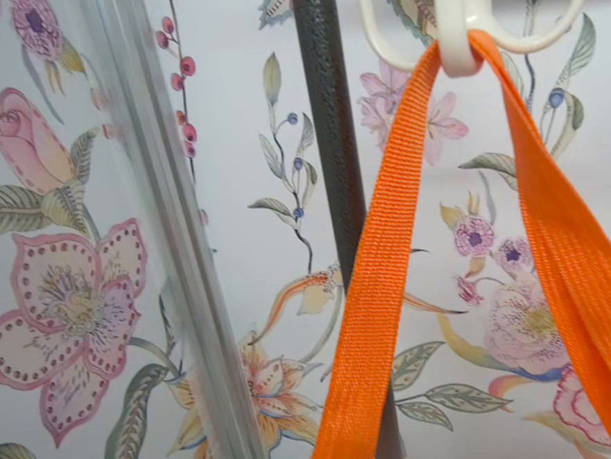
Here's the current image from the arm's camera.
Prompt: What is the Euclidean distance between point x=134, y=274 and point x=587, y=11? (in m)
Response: 0.426 m

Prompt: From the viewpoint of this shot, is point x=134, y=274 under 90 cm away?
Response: Yes

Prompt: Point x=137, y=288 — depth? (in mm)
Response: 467 mm

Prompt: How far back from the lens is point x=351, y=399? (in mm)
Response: 178 mm

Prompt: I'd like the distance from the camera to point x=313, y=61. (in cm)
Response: 18.2 cm

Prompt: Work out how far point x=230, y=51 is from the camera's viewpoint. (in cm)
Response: 43.1 cm

